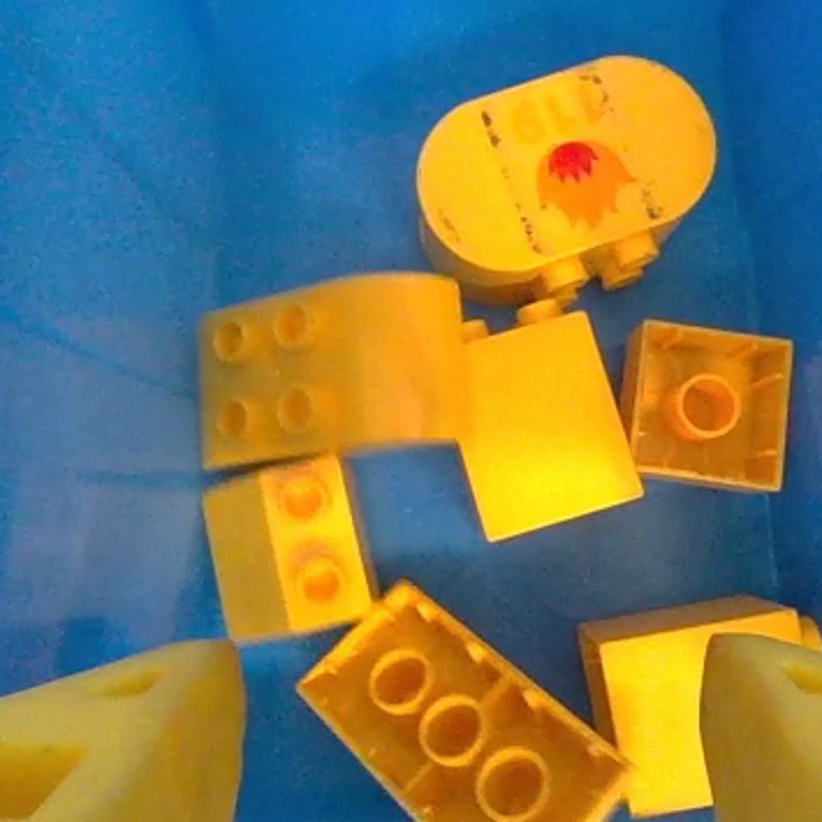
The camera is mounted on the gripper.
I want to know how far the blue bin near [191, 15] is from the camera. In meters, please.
That's 0.205 m.
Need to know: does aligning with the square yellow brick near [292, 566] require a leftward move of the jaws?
yes
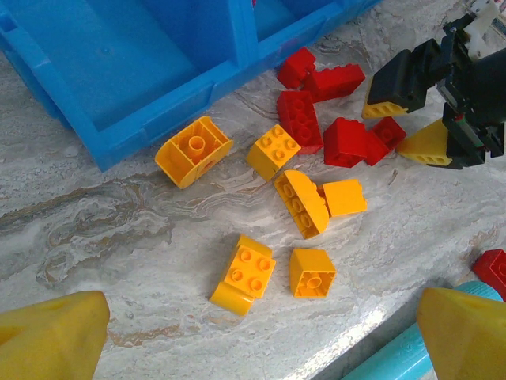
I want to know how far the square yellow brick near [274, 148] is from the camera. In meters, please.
That's 0.276 m.
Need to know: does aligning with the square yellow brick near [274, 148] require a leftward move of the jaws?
no
